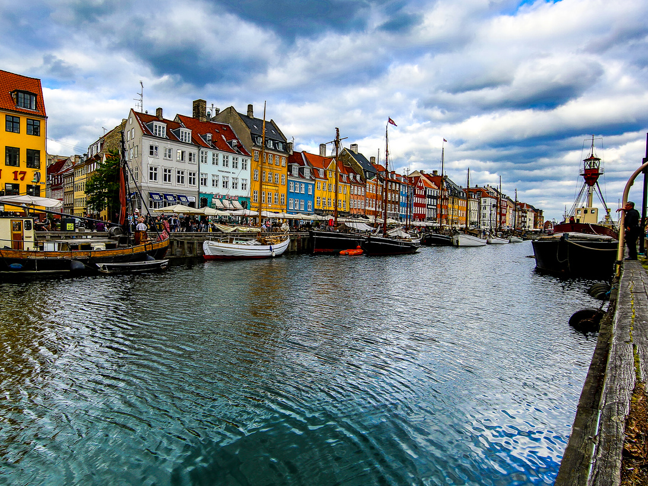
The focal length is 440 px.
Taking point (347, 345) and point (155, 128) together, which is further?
point (155, 128)

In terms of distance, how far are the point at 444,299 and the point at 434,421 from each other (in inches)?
457

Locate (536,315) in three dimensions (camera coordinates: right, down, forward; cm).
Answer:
(692, 240, 1535)

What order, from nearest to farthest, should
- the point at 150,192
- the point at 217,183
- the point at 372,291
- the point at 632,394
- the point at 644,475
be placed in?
the point at 644,475
the point at 632,394
the point at 372,291
the point at 150,192
the point at 217,183

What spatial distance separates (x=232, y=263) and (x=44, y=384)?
24.5 m

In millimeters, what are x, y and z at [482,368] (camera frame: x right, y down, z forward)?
(3135, 2530, 9256)

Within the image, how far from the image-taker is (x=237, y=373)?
827 centimetres

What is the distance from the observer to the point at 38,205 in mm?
26849

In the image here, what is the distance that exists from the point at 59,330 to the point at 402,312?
1036cm

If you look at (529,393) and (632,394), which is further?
(529,393)

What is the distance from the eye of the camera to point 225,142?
5651 centimetres

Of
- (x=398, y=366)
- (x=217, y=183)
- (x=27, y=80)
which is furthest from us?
(x=217, y=183)

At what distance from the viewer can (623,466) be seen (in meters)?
2.85

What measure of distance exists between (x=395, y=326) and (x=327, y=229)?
39.6 metres

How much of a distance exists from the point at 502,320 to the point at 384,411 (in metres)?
8.49

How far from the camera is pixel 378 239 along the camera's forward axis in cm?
4658

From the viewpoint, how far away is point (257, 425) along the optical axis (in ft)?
20.6

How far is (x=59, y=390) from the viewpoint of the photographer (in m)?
7.07

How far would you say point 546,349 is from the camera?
1106 centimetres

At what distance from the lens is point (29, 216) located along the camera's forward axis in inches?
905

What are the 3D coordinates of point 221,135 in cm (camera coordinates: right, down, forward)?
(-1374, -1417, 5688)

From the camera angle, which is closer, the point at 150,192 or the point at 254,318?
the point at 254,318

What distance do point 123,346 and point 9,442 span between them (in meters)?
4.32
